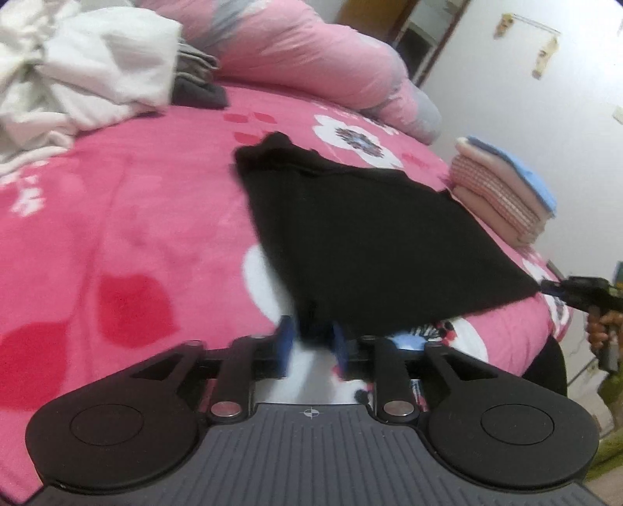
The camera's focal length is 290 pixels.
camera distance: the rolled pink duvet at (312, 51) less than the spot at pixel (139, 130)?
no

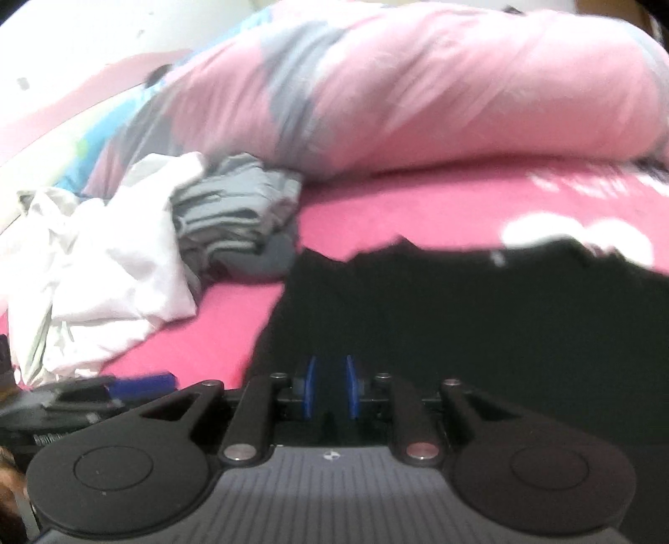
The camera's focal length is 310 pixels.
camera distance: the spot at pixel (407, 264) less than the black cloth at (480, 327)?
no

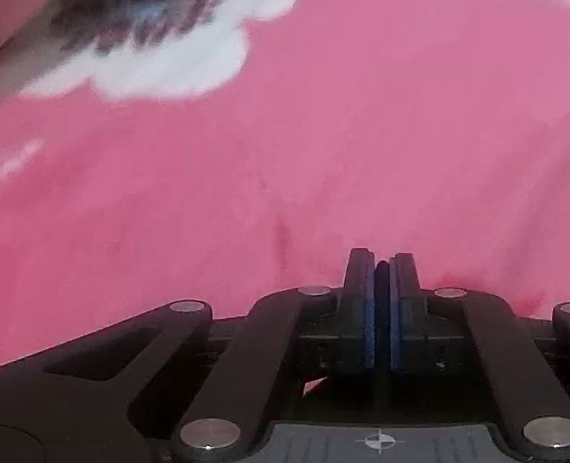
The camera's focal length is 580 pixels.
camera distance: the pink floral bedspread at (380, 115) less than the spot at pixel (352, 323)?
no

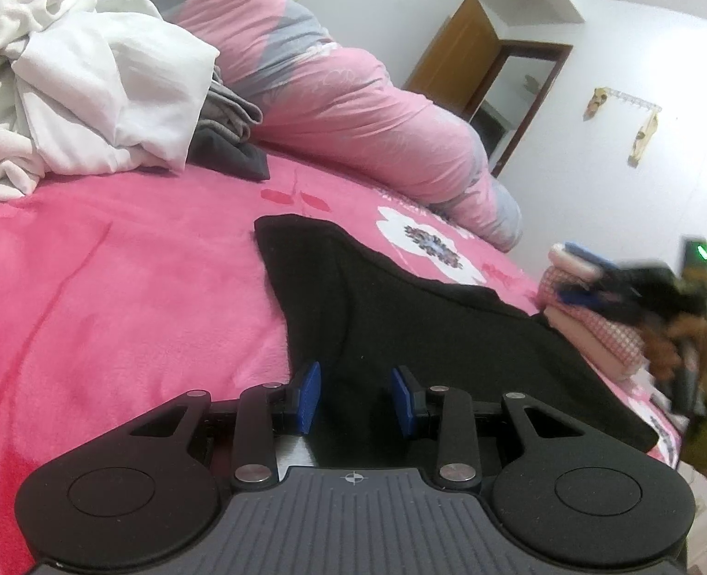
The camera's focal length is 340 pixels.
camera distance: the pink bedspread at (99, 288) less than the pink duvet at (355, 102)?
yes

